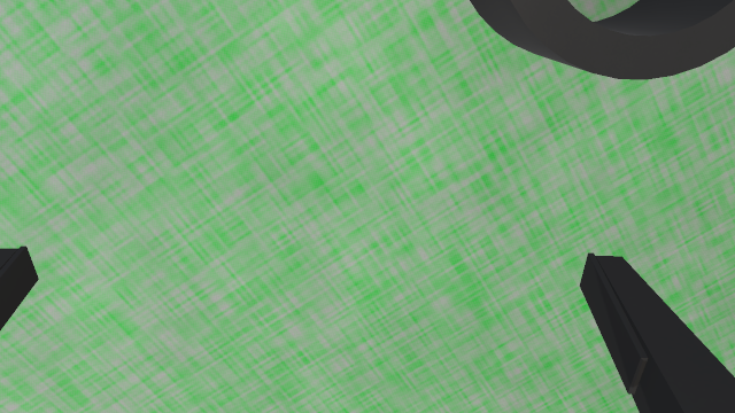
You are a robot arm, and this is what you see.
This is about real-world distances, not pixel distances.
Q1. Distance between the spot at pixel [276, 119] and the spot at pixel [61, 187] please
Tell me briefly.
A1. They're about 3.3 inches apart.

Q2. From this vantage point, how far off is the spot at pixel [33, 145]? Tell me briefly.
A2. The camera is 8.5 inches from the spot at pixel [33, 145].

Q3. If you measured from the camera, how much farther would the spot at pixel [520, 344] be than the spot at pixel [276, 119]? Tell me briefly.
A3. Estimated 2.0 inches.

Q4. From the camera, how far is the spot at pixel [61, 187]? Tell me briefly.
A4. I'd say 8.8 inches.

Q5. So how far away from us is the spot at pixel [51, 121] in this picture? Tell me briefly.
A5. Somewhere near 8.4 inches.

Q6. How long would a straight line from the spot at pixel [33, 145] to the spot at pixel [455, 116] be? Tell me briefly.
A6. Around 6.2 inches.

